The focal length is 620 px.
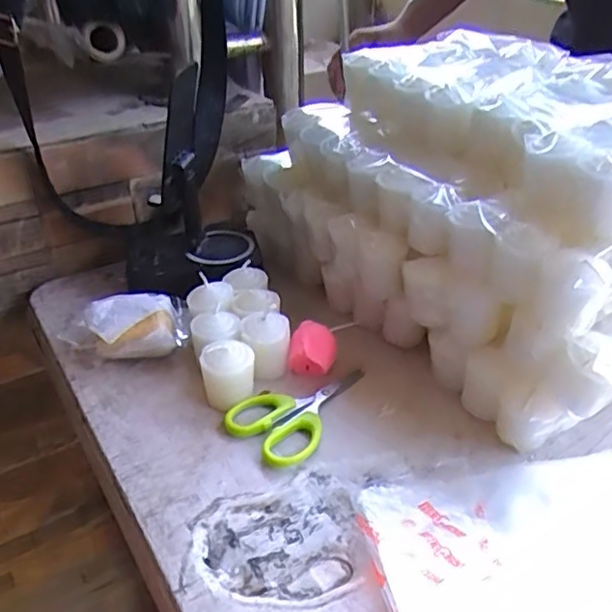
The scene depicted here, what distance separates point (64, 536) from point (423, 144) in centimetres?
67.1

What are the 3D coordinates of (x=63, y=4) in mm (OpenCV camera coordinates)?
(-212, -263, 543)

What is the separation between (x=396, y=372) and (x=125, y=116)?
1.286 feet

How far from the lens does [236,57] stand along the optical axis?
70.7 cm

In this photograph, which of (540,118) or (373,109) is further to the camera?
(373,109)

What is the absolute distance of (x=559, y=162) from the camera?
1.220ft

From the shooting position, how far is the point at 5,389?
2.192 feet

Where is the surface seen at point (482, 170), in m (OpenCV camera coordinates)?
(0.132, -0.102, 0.467)

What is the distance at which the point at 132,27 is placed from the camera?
0.61m

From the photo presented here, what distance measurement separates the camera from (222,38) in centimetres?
64.6

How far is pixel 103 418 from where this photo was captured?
1.488 ft

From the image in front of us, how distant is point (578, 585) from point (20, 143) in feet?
1.85

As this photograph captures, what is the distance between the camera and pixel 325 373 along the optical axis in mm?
481

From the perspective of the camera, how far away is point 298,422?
0.44 metres

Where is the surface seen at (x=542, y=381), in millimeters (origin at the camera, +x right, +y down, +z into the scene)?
(149, 48, 391)

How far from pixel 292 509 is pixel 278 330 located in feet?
0.45

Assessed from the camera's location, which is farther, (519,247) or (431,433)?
(431,433)

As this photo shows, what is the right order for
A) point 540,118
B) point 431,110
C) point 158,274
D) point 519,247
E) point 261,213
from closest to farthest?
1. point 519,247
2. point 540,118
3. point 431,110
4. point 158,274
5. point 261,213

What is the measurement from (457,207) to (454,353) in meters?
0.11

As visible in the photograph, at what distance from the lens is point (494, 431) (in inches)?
17.25

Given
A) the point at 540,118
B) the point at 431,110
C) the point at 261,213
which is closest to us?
the point at 540,118

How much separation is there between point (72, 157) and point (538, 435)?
1.548 feet

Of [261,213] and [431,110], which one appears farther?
[261,213]
